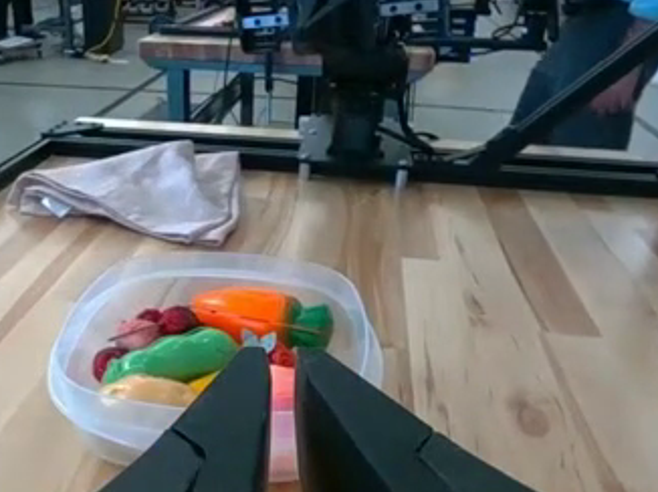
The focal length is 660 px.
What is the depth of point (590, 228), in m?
0.63
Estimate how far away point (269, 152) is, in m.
0.79
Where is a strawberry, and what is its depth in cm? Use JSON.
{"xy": [110, 353], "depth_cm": 38.0}
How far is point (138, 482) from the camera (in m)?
0.06
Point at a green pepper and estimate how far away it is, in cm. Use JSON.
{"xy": [194, 353], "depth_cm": 37.3}
